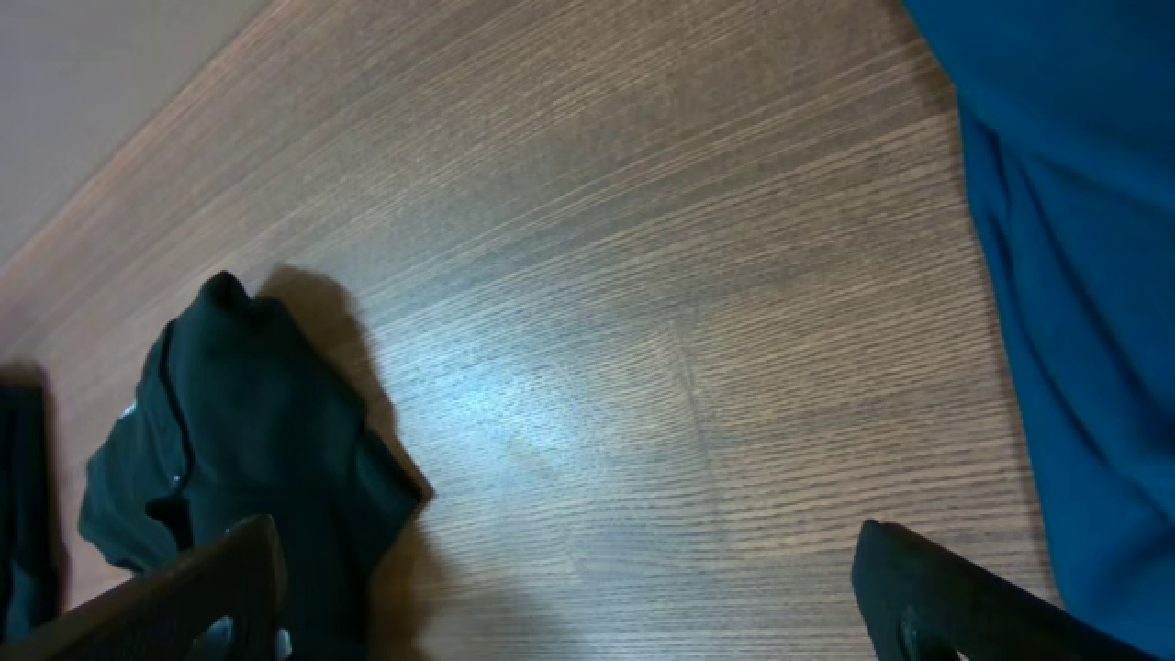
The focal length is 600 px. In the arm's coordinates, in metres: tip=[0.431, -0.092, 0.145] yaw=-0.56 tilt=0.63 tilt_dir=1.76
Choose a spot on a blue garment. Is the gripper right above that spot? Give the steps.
Blue garment: at (1058, 65)
Spot straight below the gripper: (762, 425)
Error right in the picture ≈ 0.090 m
Error up in the picture ≈ 0.114 m
Picture right, in the arm's axes = (cos(yaw), sin(yaw)) = (cos(-0.56), sin(-0.56)) = (0.847, -0.531)
Picture up, in the arm's axes = (-sin(yaw), cos(yaw)) = (0.531, 0.847)
Move = error right × picture right + error up × picture up = 0.090 × (0.847, -0.531) + 0.114 × (0.531, 0.847) = (0.137, 0.049) m
Goal = tip + move = (0.431, -0.092) + (0.137, 0.049) = (0.568, -0.043) m
Length of the move = √(0.137² + 0.049²) = 0.145 m
Lined up (within 0.02 m)? 0.145 ≥ 0.02, so no
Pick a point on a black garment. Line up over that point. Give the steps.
Black garment: at (243, 441)
Spot straight below the gripper: (762, 425)
Error right in the picture ≈ -0.274 m
Error up in the picture ≈ -0.023 m
Picture right, in the arm's axes = (cos(yaw), sin(yaw)) = (cos(-0.56), sin(-0.56)) = (0.847, -0.531)
Picture up, in the arm's axes = (-sin(yaw), cos(yaw)) = (0.531, 0.847)
Move = error right × picture right + error up × picture up = -0.274 × (0.847, -0.531) + (-0.023) × (0.531, 0.847) = (-0.244, 0.126) m
Goal = tip + move = (0.431, -0.092) + (-0.244, 0.126) = (0.187, 0.034) m
Length of the move = √((-0.244)² + 0.126²) = 0.275 m
Lined up before moving (within 0.02 m)? 0.275 ≥ 0.02, so no
